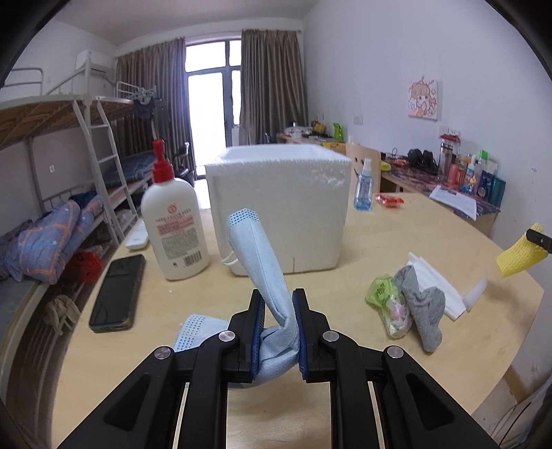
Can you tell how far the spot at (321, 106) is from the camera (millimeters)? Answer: 2607 millimeters.
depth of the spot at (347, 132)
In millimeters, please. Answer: 2107 millimeters.
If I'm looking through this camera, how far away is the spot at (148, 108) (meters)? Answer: 1.944 meters.
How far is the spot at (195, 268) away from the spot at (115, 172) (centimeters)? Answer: 319.3 centimeters.
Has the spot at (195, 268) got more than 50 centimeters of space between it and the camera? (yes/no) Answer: No.
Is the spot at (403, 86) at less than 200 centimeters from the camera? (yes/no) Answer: Yes.
